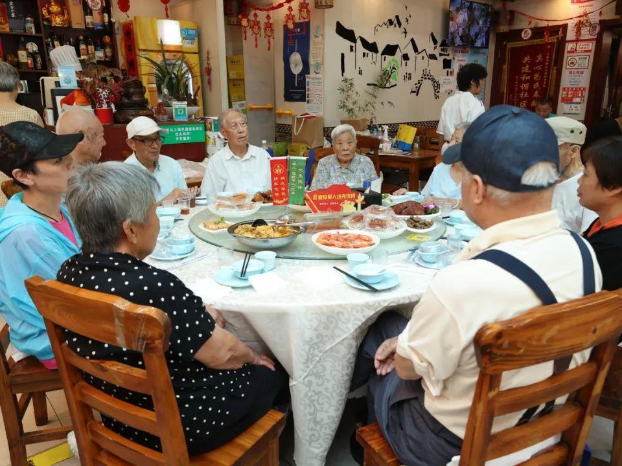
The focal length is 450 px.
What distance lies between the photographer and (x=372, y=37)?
6.25 meters

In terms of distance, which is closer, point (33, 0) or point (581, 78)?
point (33, 0)

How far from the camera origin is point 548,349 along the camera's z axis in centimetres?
87

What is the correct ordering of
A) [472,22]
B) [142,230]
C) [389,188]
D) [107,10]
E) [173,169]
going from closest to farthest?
[142,230], [173,169], [389,188], [107,10], [472,22]

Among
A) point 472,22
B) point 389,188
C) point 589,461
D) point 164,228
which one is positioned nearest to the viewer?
point 589,461

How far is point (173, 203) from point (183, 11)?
15.2 feet

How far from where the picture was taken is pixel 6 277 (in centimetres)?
158

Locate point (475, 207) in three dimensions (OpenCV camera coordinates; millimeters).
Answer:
(397, -62, 1093)

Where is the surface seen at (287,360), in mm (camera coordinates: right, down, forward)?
(-78, 420, 1496)

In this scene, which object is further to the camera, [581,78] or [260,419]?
[581,78]

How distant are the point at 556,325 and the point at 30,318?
1.64 m

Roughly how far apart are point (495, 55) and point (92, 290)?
8356 millimetres

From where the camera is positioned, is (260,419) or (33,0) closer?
(260,419)

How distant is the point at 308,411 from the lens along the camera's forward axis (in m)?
1.52

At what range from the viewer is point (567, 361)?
3.40ft

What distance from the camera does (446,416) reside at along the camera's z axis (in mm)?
1099

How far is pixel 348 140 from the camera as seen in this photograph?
11.1 ft

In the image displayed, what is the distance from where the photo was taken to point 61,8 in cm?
564

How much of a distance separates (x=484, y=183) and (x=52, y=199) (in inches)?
63.8

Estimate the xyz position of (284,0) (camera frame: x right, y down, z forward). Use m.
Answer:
(-0.35, -3.12, 6.08)

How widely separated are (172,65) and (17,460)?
435 centimetres

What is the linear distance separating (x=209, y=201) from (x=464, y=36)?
5930 millimetres

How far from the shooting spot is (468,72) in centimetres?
472
